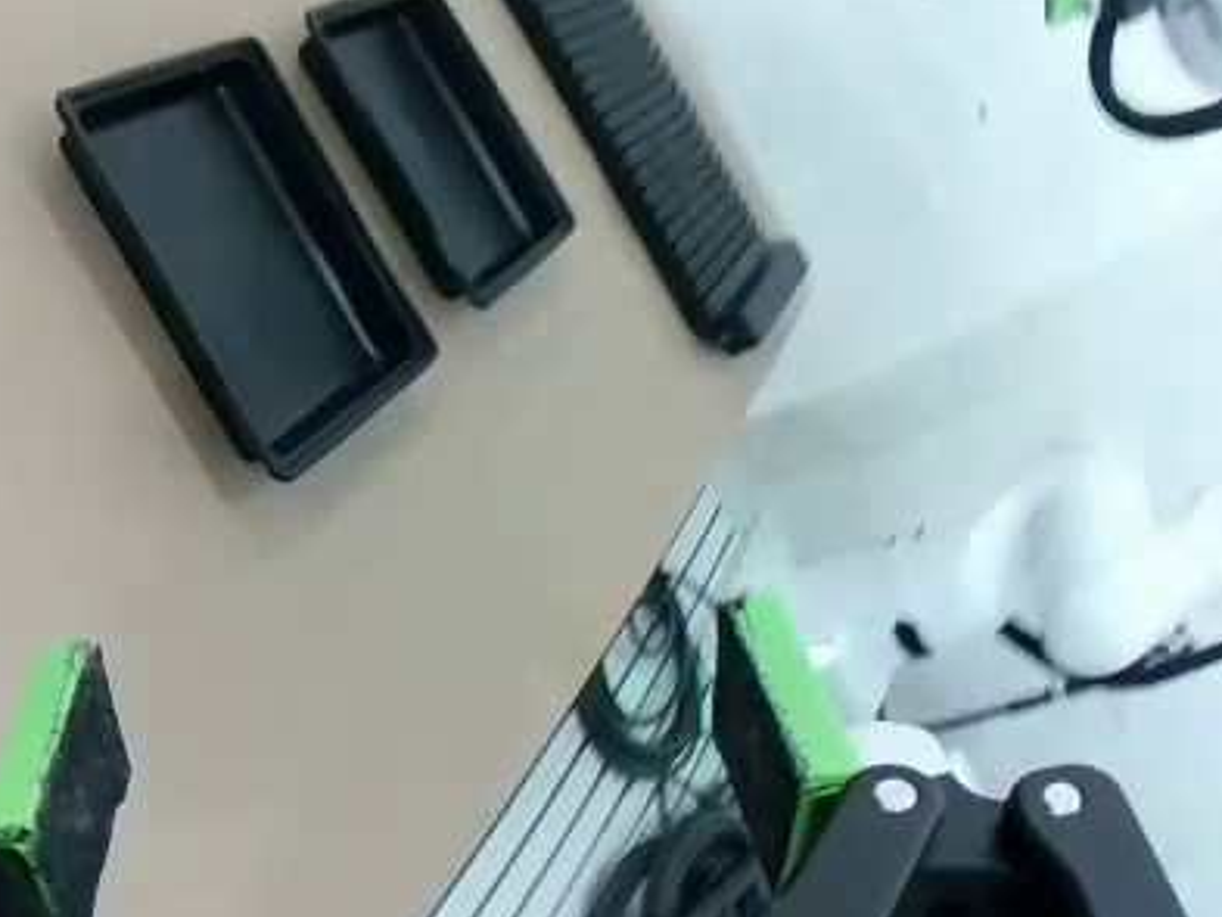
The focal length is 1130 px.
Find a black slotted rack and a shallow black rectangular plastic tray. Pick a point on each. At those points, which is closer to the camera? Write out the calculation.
Black slotted rack: pixel (735, 278), depth ≈ 86.5 cm
Shallow black rectangular plastic tray: pixel (194, 160), depth ≈ 52.3 cm
Comparison: 52.3 < 86.5
Closer to the camera: shallow black rectangular plastic tray
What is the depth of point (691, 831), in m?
0.808
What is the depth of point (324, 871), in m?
0.430
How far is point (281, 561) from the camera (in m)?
0.478
